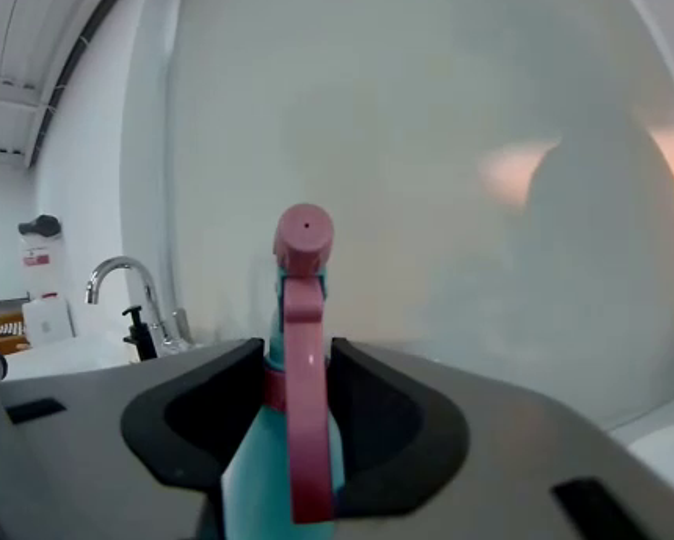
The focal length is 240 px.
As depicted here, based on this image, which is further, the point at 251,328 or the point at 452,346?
the point at 251,328

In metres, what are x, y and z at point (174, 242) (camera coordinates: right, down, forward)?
(-0.545, -0.075, 0.683)

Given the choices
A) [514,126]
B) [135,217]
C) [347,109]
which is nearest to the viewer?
[514,126]

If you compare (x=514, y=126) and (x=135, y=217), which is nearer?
(x=514, y=126)

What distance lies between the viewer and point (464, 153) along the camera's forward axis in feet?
1.284

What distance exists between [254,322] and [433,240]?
474mm

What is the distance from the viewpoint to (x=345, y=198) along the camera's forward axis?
0.480 m

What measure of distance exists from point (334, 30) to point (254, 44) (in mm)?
265

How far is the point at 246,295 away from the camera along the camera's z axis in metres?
0.604

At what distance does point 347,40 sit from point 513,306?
686 mm

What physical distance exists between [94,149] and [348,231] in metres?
1.071

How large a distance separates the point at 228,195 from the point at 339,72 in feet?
1.409

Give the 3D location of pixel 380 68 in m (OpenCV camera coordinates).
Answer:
(0.110, -0.430, 0.401)

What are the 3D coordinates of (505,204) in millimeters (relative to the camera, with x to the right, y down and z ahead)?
(316, -107, 388)

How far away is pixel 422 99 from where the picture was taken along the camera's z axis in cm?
39.2

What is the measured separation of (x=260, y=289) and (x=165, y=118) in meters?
0.752

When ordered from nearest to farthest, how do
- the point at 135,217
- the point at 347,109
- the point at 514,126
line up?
the point at 514,126, the point at 347,109, the point at 135,217

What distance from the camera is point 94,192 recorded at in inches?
23.39

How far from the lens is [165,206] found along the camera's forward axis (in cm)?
66.9

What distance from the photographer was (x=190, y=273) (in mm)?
676

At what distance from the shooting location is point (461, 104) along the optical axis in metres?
0.371

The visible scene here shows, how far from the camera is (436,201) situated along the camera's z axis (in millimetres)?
426

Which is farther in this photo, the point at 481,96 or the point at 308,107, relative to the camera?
the point at 308,107
